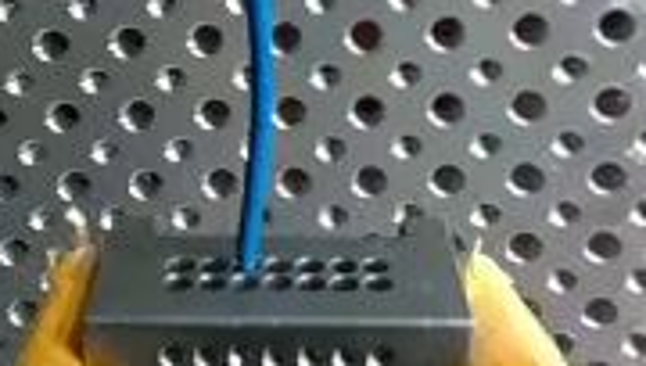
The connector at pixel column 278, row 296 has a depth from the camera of 0.116 meters.
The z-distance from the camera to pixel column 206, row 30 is 0.273 meters.
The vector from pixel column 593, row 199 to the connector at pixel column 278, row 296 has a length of 0.185 meters.
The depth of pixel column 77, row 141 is 0.284 meters.
